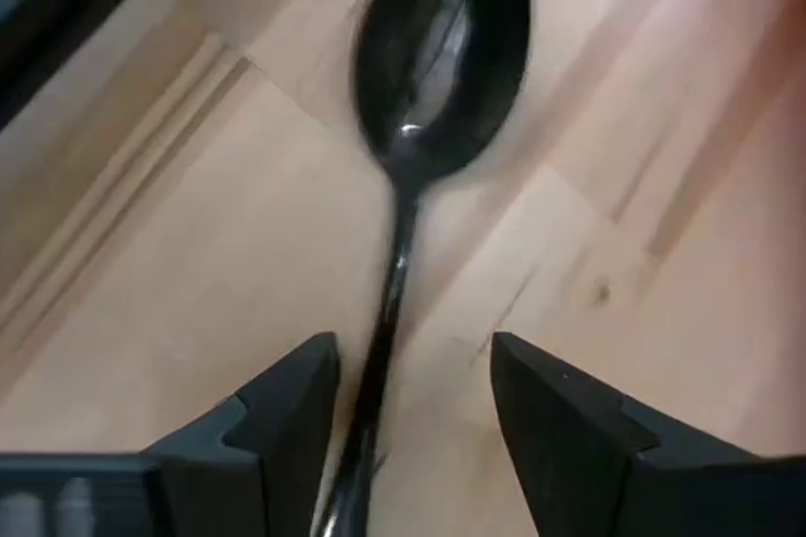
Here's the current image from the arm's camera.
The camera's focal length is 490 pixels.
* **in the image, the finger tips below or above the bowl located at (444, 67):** below
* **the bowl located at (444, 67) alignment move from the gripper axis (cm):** right by 0 / up by 6
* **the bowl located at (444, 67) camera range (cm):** 10
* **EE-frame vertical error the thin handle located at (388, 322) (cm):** up by 1
